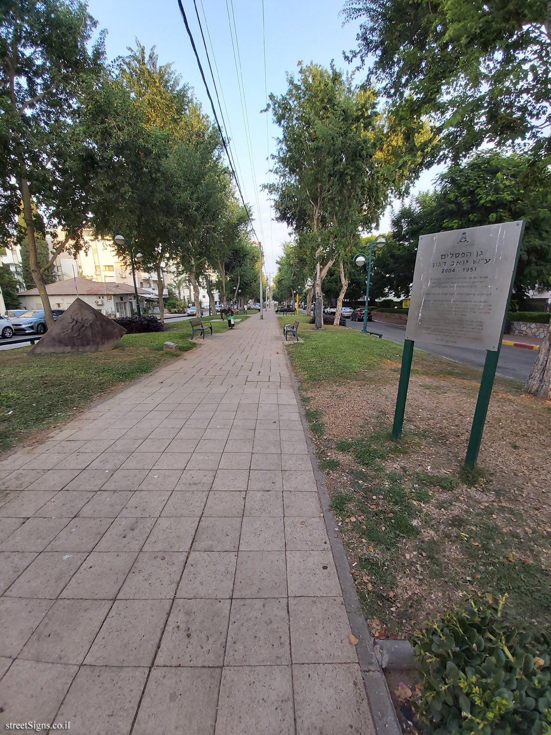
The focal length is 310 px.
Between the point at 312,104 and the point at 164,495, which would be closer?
the point at 164,495

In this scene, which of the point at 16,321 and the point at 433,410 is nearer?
the point at 433,410

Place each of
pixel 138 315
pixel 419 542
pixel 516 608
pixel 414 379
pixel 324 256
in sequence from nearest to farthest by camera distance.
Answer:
1. pixel 516 608
2. pixel 419 542
3. pixel 414 379
4. pixel 324 256
5. pixel 138 315

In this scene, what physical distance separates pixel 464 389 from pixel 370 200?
36.5 ft

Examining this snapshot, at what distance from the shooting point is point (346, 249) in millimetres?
14688

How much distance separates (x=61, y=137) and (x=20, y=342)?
36.5 feet

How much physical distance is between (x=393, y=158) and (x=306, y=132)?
23.1 feet

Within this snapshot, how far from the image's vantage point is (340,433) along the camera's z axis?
4.06 meters

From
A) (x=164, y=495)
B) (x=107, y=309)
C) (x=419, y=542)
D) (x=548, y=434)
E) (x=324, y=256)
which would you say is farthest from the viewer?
(x=107, y=309)

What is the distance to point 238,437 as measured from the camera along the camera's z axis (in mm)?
4008

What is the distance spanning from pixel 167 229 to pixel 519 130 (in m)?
11.3

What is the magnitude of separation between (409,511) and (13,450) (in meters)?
4.41

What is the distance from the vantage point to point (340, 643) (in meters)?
1.61

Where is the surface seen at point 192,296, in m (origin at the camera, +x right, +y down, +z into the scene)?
(-19.31, -16.33, 71.06)

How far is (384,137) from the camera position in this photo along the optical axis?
9.51 m

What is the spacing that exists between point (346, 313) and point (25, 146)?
75.8 feet

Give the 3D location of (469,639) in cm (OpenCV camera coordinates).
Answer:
(80, 112, 126)

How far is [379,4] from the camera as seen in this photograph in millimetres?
6008

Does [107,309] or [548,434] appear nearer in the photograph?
[548,434]

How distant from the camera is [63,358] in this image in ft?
29.1

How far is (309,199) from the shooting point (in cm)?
1645

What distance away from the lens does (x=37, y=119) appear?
28.8ft

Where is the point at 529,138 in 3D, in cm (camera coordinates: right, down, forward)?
(443, -400, 535)
